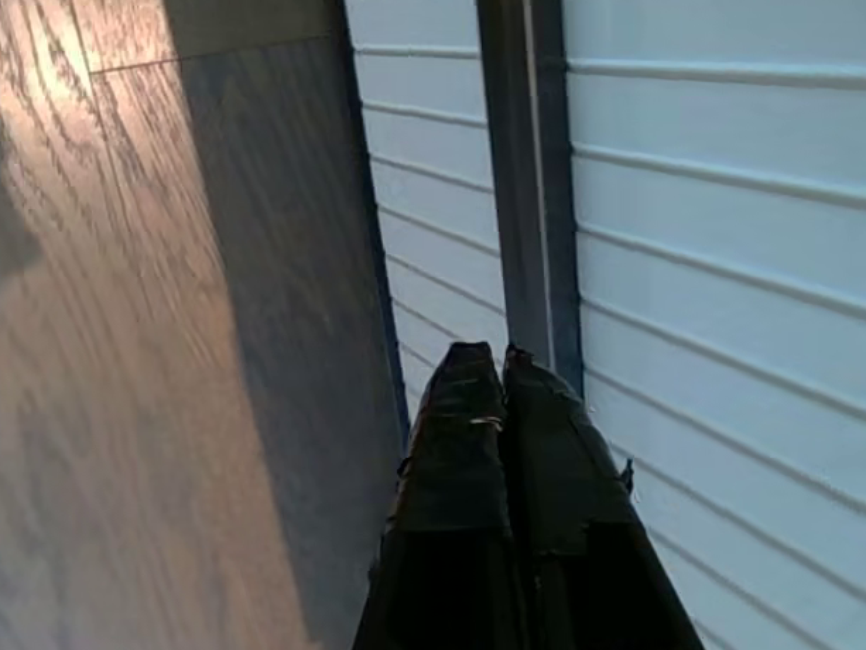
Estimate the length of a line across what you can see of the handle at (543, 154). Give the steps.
Real size ≈ 2.3 cm
Endpoints: (492, 158), (573, 152)
Apparent size = √((573 - 492)² + (158 - 152)²) = 81 px
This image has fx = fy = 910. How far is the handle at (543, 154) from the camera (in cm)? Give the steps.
Distance from the camera = focal length · real size / apparent size = 910 · 2.3 / 81 = 25.8 cm
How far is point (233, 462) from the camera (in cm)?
53.5
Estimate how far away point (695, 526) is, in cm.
24.6
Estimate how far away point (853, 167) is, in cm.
17.0
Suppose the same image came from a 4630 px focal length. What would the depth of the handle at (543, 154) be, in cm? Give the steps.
Distance from the camera = focal length · real size / apparent size = 4630 · 2.3 / 81 = 131.5 cm
